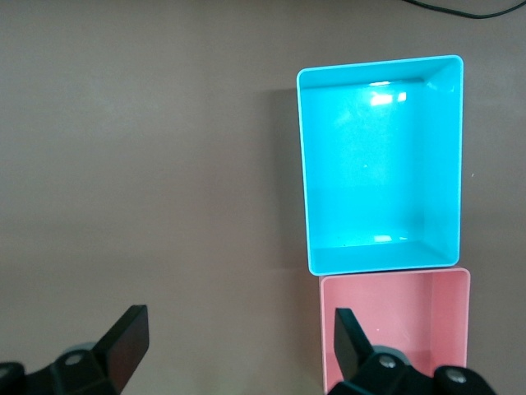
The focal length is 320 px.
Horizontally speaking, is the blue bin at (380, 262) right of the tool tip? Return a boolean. True
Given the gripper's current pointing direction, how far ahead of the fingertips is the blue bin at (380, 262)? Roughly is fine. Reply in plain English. The forward distance from the fingertips along the approach axis to the blue bin at (380, 262) is 14 in.
